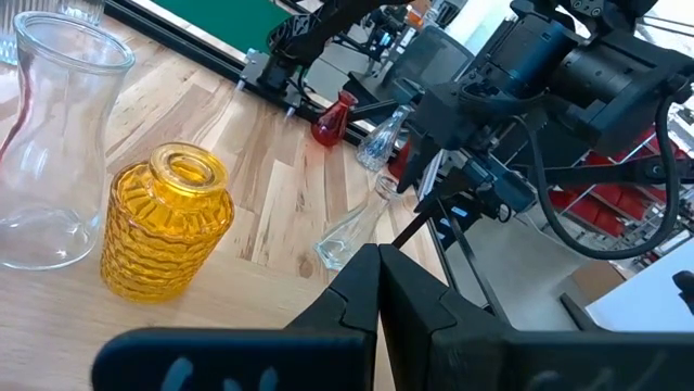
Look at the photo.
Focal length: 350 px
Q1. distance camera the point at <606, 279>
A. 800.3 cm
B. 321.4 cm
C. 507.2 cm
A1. B.

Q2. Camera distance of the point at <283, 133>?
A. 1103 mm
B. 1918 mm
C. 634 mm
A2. C.

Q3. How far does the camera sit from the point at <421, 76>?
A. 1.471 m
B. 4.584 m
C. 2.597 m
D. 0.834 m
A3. C.

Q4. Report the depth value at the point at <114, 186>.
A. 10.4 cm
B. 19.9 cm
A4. B.

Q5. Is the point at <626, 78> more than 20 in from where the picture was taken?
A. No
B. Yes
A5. A.

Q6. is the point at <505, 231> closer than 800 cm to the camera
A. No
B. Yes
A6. B.

